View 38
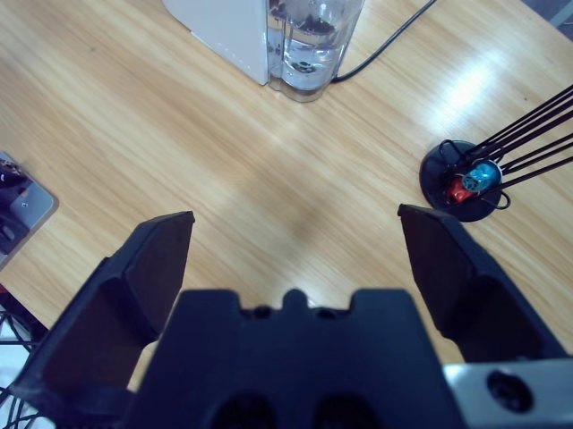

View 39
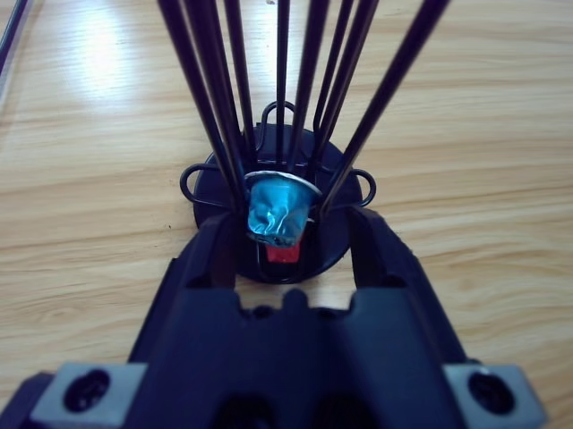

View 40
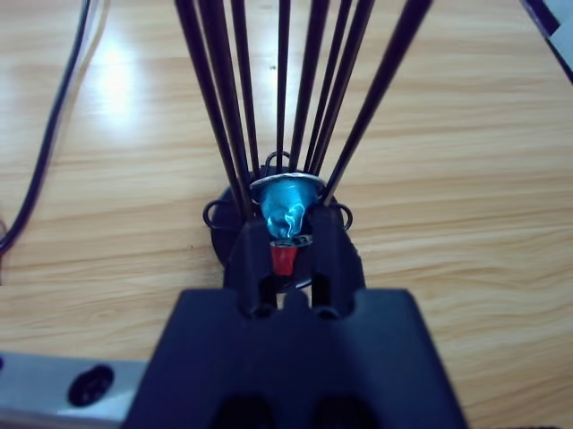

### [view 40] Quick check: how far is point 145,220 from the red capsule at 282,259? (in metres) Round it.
0.13 metres.

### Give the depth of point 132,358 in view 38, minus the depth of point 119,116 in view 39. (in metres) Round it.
-0.11 metres.

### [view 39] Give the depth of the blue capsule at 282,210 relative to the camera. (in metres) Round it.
0.11 metres.

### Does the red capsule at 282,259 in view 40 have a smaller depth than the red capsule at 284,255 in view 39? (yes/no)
No.

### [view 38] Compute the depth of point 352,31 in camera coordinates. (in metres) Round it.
0.30 metres.

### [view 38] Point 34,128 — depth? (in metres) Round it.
0.32 metres.

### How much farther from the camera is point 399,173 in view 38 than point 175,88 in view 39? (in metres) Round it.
0.15 metres.

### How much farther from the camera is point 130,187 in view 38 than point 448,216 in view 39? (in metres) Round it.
0.13 metres.

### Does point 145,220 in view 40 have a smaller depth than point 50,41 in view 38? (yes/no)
Yes.

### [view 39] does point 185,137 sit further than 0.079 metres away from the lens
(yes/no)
Yes.

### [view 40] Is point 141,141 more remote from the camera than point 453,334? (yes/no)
Yes.

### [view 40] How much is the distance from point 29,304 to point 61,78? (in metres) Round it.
0.22 metres.

